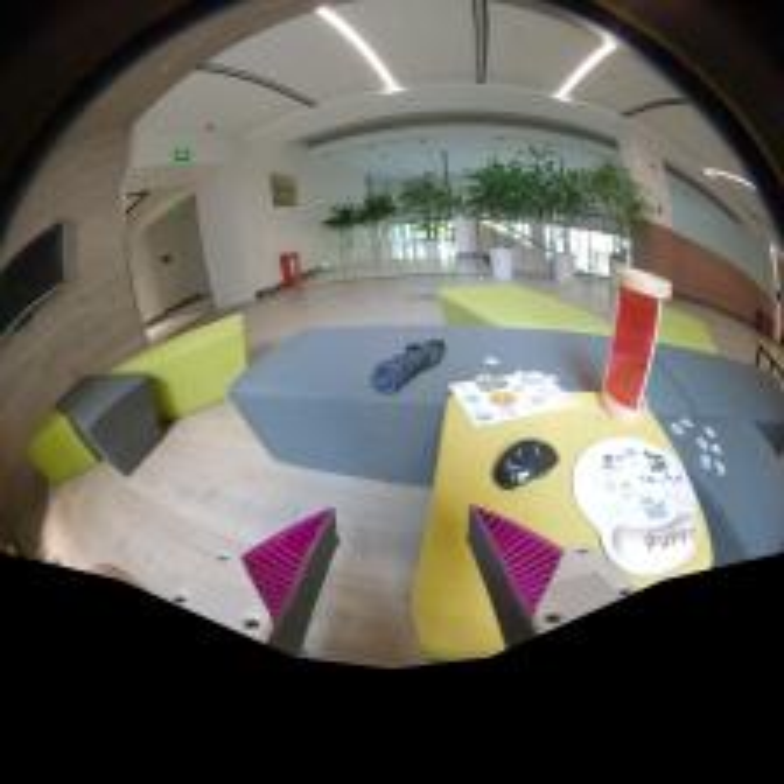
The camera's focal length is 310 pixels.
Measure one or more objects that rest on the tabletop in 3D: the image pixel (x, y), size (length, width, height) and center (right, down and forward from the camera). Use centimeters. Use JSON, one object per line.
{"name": "black computer mouse", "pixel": [523, 463], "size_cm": [9.2, 4.9, 3.2], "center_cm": [17.4, 9.6, 37.0]}

